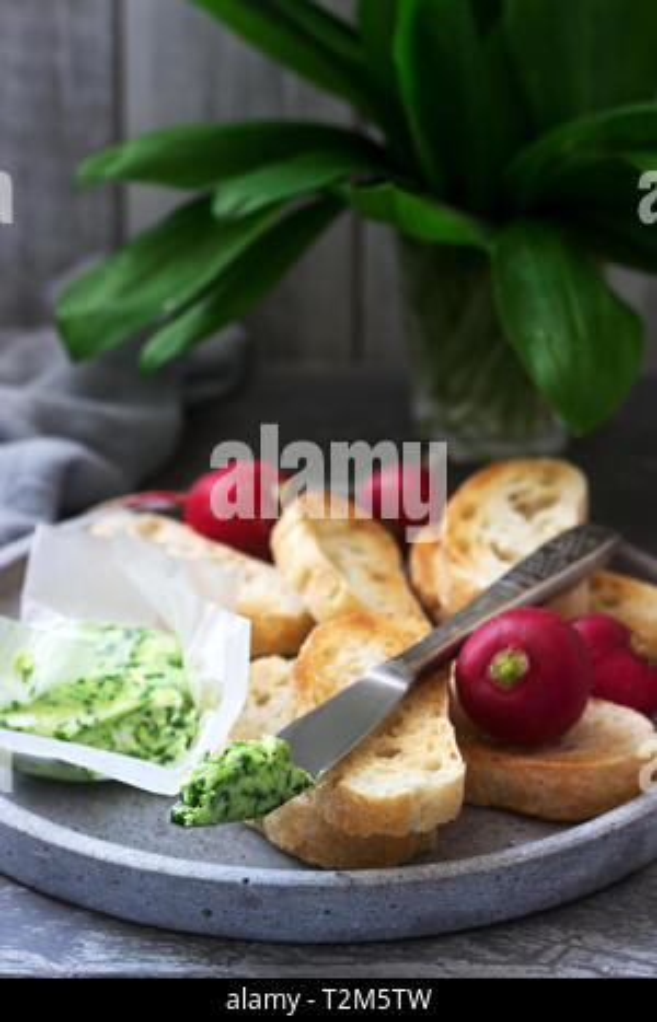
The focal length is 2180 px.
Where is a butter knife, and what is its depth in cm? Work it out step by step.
Location: (441, 646)
Opposite edges: (292, 756), (616, 532)
Size in pixels = √((616 − 292)² + (756 − 532)²) = 394 px
True size ≈ 12.2 cm
Depth = focal length × true size ÷ size in pixels = 2180 × 12.2 ÷ 394 = 67.5 cm
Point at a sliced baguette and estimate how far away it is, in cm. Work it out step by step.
Location: (252, 589)
Opposite edges: (108, 515), (307, 633)
Size in pixels = √((307 − 108)² + (633 − 515)²) = 231 px
True size ≈ 7.8 cm
Depth = focal length × true size ÷ size in pixels = 2180 × 7.8 ÷ 231 = 73.6 cm
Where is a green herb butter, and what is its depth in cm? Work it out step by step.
Location: (239, 784)
Opposite edges: (171, 810), (294, 764)
Size in pixels = √((294 − 171)² + (810 − 764)²) = 131 px
True size ≈ 3.6 cm
Depth = focal length × true size ÷ size in pixels = 2180 × 3.6 ÷ 131 = 59.9 cm
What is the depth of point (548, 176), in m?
0.872
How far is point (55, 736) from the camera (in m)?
0.647
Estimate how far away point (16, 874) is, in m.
0.628
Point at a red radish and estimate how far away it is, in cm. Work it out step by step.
Location: (524, 677)
Opposite edges: (515, 745), (533, 607)
Size in pixels = √((533 − 515)² + (745 − 607)²) = 139 px
True size ≈ 4.2 cm
Depth = focal length × true size ÷ size in pixels = 2180 × 4.2 ÷ 139 = 65.9 cm
